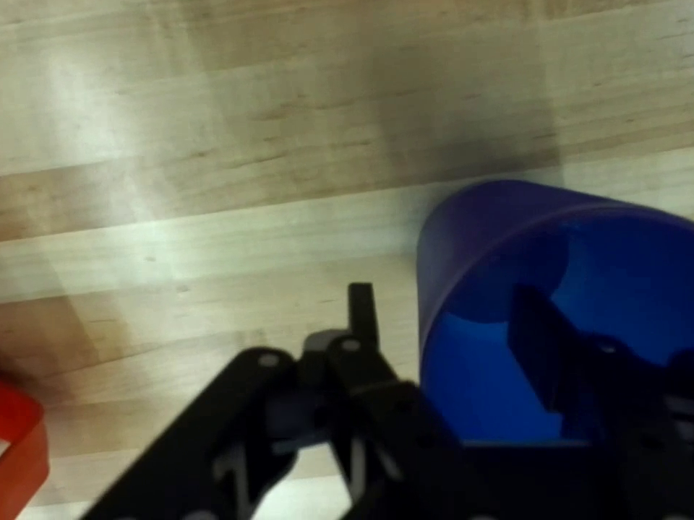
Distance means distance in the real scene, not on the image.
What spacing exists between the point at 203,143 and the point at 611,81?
0.15 metres

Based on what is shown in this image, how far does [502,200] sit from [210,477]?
0.12 m

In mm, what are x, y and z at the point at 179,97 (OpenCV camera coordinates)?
(-64, -62, 202)

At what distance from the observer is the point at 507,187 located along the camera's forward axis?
187mm

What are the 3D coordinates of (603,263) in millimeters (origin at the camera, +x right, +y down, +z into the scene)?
(94, 1, 195)

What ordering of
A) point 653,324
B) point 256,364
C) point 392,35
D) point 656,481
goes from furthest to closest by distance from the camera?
point 392,35 > point 653,324 > point 256,364 > point 656,481

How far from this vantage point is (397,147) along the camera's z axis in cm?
20.6

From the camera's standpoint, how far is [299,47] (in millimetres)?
195

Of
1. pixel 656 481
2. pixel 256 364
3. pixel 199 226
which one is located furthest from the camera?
pixel 199 226

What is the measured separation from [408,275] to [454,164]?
49mm

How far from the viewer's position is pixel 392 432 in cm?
8.8

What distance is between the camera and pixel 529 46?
0.634 feet

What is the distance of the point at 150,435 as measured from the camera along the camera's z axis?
0.809ft

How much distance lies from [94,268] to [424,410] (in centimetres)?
17.9

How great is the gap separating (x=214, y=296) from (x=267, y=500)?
105mm

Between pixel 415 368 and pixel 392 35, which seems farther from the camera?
pixel 415 368

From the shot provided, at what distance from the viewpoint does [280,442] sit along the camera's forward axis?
0.376 ft

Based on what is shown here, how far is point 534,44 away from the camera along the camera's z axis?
19.3 centimetres

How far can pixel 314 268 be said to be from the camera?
0.22 metres

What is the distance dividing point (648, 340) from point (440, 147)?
98 millimetres

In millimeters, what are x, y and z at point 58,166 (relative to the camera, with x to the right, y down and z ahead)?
(-114, -37, 211)

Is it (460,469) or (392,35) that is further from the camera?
(392,35)

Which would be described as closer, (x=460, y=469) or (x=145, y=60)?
(x=460, y=469)
